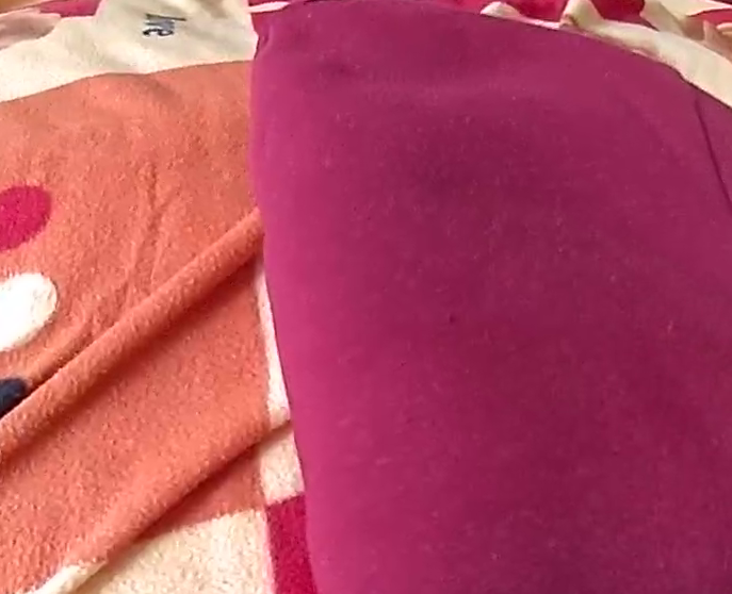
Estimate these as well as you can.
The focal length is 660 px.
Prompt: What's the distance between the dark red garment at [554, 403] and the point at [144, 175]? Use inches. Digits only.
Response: 7.2

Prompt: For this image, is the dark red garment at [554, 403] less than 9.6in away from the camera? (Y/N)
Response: Y.

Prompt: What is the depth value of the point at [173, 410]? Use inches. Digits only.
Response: 7.8

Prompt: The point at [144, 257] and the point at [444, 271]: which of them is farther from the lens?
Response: point at [144, 257]

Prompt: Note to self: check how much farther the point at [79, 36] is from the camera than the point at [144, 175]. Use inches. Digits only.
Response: 3.2

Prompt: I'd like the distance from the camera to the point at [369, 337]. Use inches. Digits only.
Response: 5.6

